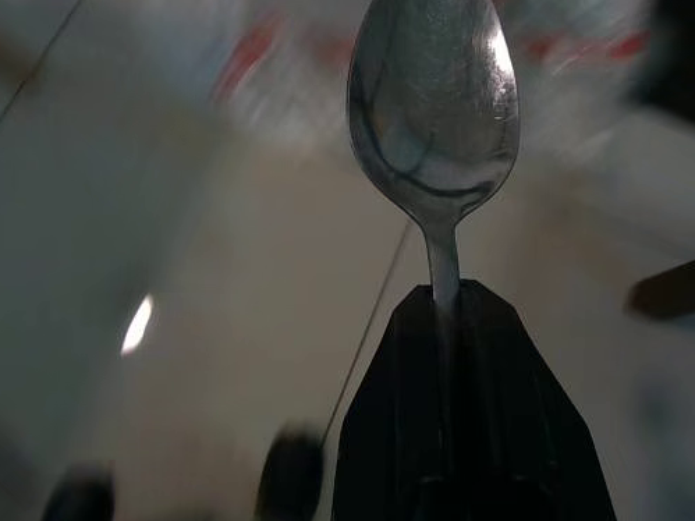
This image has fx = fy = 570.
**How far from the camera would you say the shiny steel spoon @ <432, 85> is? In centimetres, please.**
11.7 centimetres

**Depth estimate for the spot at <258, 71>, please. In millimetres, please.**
753 millimetres

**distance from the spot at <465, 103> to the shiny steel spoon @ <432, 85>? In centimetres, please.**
0.8 centimetres

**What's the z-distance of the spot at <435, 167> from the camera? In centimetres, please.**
11.6 centimetres

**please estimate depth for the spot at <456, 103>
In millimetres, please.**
117 millimetres

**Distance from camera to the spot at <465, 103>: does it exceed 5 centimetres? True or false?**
True

